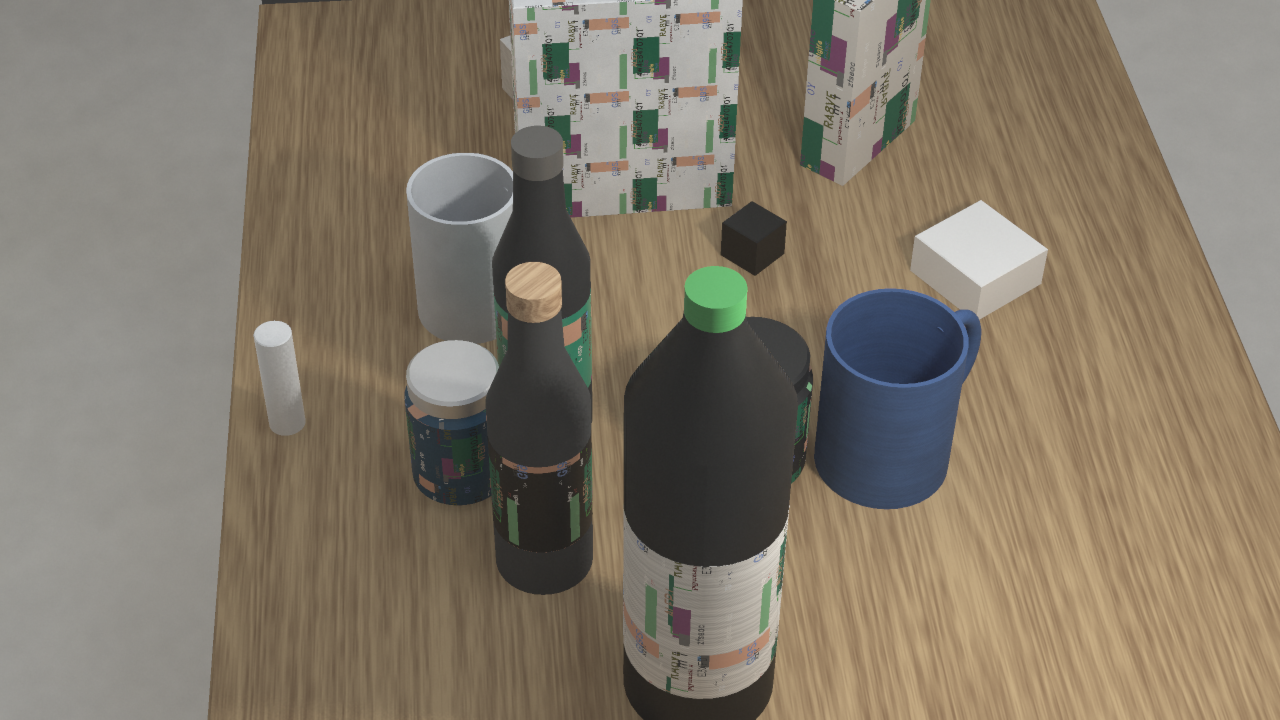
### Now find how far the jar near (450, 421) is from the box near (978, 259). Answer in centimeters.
around 40 centimeters

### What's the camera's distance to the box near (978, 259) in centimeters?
around 140 centimeters

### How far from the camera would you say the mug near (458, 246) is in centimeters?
around 133 centimeters

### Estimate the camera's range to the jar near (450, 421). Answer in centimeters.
around 123 centimeters

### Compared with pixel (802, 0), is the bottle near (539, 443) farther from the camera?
no

